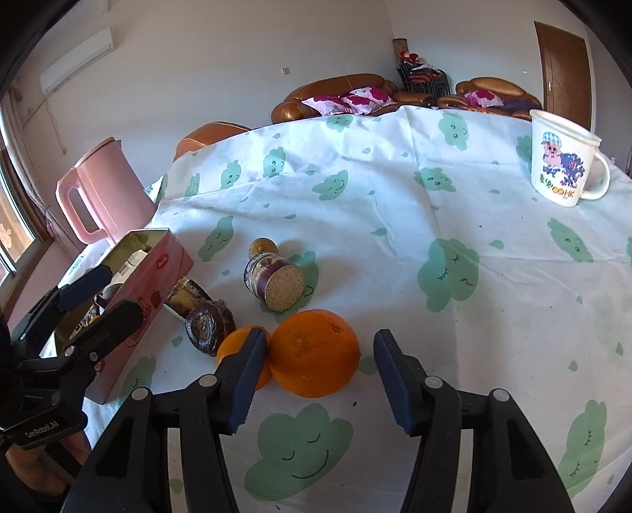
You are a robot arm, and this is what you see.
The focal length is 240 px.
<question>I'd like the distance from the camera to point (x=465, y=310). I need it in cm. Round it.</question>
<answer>around 13 cm</answer>
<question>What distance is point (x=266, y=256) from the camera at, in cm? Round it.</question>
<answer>around 16 cm</answer>
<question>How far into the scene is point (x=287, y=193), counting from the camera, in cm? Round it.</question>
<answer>around 30 cm</answer>
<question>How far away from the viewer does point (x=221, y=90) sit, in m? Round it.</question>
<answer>around 1.81 m</answer>
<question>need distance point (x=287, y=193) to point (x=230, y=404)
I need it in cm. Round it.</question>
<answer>around 27 cm</answer>
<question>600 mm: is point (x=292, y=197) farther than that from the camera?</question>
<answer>no</answer>
